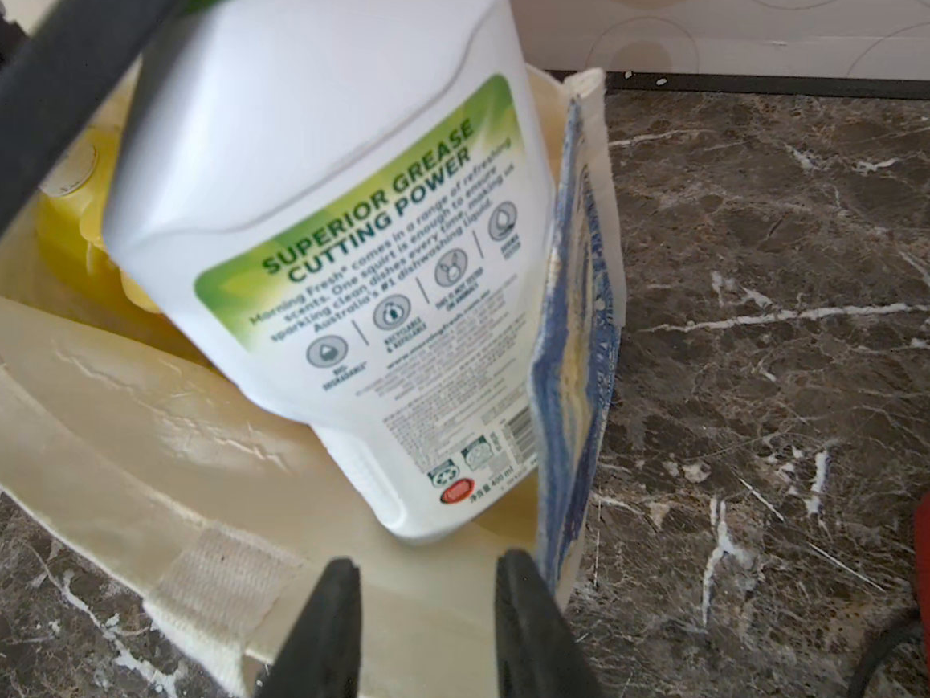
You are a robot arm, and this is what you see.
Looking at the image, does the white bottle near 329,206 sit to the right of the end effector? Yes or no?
No
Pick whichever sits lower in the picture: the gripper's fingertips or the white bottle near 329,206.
The gripper's fingertips
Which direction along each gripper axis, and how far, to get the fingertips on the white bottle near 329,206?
Left: 16 millimeters, up: 60 millimeters and forward: 16 millimeters
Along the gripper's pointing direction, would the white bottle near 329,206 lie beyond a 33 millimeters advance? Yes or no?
No
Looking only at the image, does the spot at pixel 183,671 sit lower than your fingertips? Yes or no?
Yes
